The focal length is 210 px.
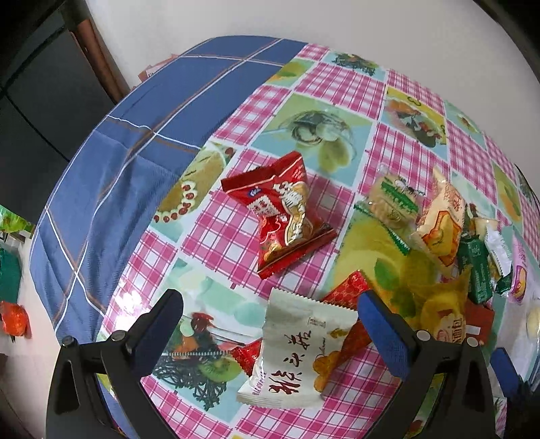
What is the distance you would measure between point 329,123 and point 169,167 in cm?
18.9

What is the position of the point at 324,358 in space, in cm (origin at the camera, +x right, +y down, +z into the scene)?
(3.6, 8.2, 11.4)

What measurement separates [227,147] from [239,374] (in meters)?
0.218

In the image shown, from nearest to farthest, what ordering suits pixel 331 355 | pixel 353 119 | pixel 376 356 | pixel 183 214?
pixel 331 355 → pixel 376 356 → pixel 183 214 → pixel 353 119

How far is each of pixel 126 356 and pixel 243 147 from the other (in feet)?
0.671

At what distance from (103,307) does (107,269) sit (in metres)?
0.043

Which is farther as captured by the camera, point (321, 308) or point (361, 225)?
point (361, 225)

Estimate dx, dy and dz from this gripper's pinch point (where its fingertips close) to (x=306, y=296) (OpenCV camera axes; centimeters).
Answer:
(3.0, 1.6, 2.6)

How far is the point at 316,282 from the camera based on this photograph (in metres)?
0.159

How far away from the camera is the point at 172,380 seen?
0.134 m

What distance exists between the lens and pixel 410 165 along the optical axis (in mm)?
191

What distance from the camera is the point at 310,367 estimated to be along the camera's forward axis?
0.367 ft

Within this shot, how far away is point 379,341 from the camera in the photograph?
0.248 ft

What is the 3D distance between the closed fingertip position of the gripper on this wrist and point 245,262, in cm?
4.2

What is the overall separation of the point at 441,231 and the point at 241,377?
0.205m

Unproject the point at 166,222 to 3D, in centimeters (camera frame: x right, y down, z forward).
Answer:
(-9.9, -0.9, 18.3)

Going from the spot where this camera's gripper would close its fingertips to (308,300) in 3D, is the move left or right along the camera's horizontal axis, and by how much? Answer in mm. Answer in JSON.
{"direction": "right", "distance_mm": 27}

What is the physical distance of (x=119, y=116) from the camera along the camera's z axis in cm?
25.3

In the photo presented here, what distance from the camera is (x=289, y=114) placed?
0.219 meters

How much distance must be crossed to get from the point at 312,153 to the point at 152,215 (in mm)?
175

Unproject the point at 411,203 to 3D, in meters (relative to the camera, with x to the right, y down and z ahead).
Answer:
(0.130, -0.026, 0.155)

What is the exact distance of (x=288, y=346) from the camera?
11.9cm

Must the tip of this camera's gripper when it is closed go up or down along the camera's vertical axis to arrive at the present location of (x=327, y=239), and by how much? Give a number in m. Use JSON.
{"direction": "up", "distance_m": 0.029}

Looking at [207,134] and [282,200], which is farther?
[207,134]

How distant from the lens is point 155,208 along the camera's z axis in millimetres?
189

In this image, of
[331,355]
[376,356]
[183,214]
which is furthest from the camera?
[183,214]

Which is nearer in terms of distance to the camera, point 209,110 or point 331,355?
point 331,355
